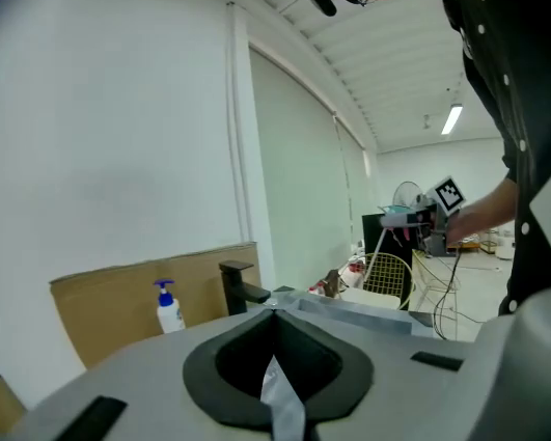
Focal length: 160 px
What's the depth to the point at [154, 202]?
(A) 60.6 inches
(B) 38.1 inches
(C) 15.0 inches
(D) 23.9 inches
C

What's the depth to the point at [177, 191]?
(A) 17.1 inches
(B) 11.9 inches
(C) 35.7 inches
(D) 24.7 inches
A

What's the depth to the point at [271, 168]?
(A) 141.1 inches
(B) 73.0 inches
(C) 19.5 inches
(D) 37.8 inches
D

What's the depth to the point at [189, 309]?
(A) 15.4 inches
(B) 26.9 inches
A

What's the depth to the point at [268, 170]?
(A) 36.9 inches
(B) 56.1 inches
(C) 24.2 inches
A

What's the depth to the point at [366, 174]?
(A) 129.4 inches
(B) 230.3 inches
A

